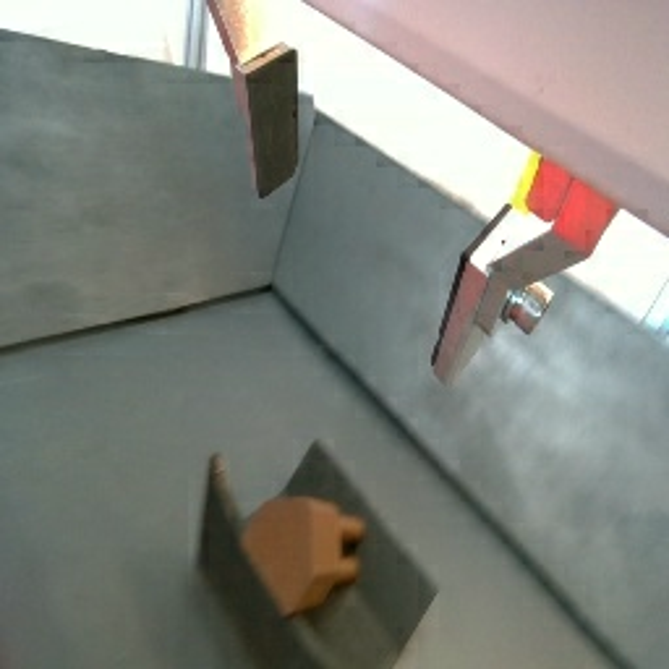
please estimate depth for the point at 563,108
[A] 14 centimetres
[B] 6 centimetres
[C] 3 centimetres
B
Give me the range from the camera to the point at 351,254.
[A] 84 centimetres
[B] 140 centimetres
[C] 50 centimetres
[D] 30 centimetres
C
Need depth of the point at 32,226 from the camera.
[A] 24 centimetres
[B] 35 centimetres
B
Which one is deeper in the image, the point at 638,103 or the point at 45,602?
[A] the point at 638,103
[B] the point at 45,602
B
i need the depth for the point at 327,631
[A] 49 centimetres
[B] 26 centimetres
B
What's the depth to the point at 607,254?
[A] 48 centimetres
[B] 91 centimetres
A
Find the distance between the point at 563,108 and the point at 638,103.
1 centimetre
